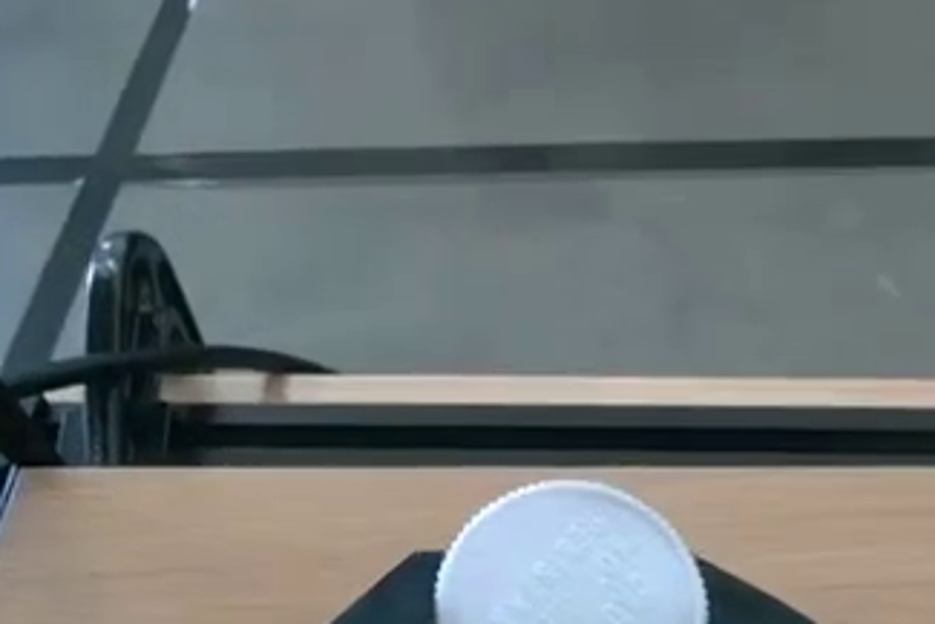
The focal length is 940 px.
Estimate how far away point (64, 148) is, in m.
1.689
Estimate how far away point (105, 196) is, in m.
1.591
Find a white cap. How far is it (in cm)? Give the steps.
Location: (568, 576)
Edge pixels: (438, 622), (706, 622)
Span in pixels = 706 - 438 = 268 px
Real span ≈ 2.5 cm
Depth = focal length × real span / span in pixels = 940 × 2.5 / 268 = 8.8 cm
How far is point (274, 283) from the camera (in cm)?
143.0
